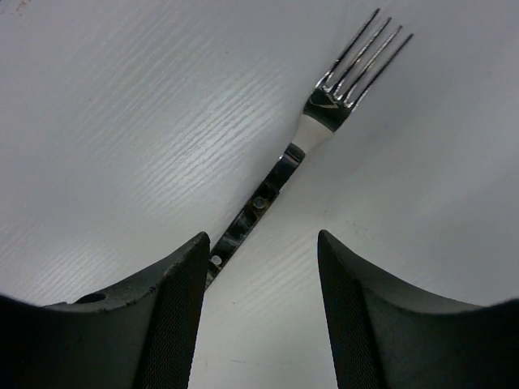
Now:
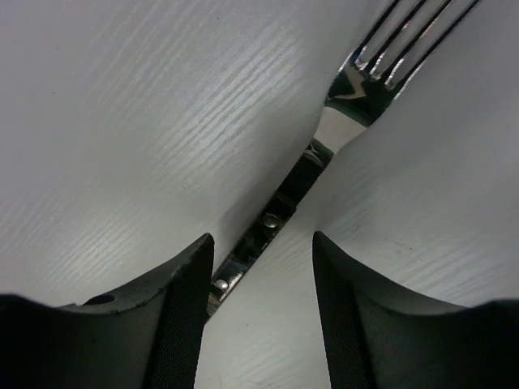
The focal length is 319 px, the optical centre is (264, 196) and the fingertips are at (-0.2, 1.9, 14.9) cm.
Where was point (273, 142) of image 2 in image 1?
[262, 143]
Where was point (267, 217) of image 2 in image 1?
[256, 200]
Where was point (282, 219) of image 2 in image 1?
[268, 201]
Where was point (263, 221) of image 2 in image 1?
[253, 203]
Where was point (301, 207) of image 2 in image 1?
[282, 194]
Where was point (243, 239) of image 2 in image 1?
[236, 218]
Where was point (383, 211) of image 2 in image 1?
[344, 198]
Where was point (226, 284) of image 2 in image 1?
[220, 260]
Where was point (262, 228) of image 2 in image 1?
[252, 209]
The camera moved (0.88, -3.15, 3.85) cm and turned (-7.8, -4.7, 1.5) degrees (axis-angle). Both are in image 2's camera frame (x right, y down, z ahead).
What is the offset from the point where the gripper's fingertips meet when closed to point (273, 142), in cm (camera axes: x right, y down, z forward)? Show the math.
Same point in image 1: (262, 143)
Lens distortion: small
With the camera's turn undone = (262, 143) rotated by (7.8, 4.7, -1.5) degrees = (287, 97)
Disparity in y = 97 − 142 = -45 px
Pixels from centre = 97 − 196 = -99 px
Depth = (focal length × move down − pixels from centre × move ahead) / disparity = (319 × (-3.15) − (-99) × 3.85) / (-45) = (-1004.85 − (-381.15)) / (-45) = -623.7 / (-45) = 13.9 cm
Right of the camera = (x − centre x) × depth / focal length = (273 − 264) × 13.9 / 319 = 0.4 cm
Down from the camera = (y − centre y) × depth / focal length = (142 − 196) × 13.9 / 319 = -2.4 cm
From the fingertips = (right, down, depth) − fingertips = (0.4, -2.4, 13.9) − (-0.2, 1.9, 14.9) = (0.6, -4.3, -1.0) cm
Is that point where the fingertips would close? no
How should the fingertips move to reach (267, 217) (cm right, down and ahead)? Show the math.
Same point in image 1: (256, 200)
Lens distortion: small
With the camera's turn undone = (256, 200) rotated by (7.8, 4.7, -1.5) degrees = (282, 156)
Disparity in y = 156 − 217 = -61 px
Pixels from centre = 156 − 196 = -40 px
Depth = (focal length × move down − pixels from centre × move ahead) / disparity = (319 × (-3.15) − (-40) × 3.85) / (-61) = (-1004.85 − (-154)) / (-61) = -850.85 / (-61) = 13.9 cm
Right of the camera = (x − centre x) × depth / focal length = (267 − 264) × 13.9 / 319 = 0.1 cm
Down from the camera = (y − centre y) × depth / focal length = (217 − 196) × 13.9 / 319 = 0.9 cm
From the fingertips = (right, down, depth) − fingertips = (0.1, 0.9, 13.9) − (-0.2, 1.9, 14.9) = (0.3, -1.0, -1.0) cm
Is that point where the fingertips would close? maybe
